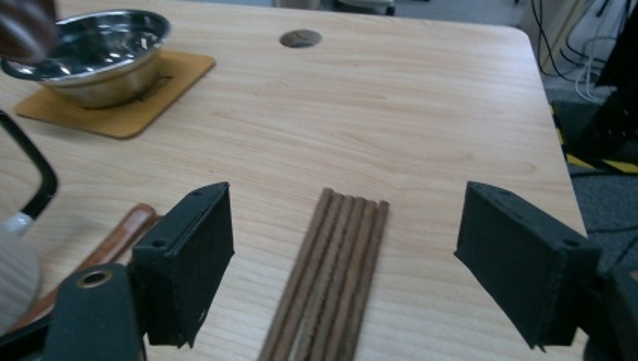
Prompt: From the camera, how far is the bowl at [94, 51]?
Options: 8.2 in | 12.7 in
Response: 12.7 in

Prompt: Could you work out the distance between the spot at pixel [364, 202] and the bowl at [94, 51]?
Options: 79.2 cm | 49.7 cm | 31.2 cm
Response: 31.2 cm

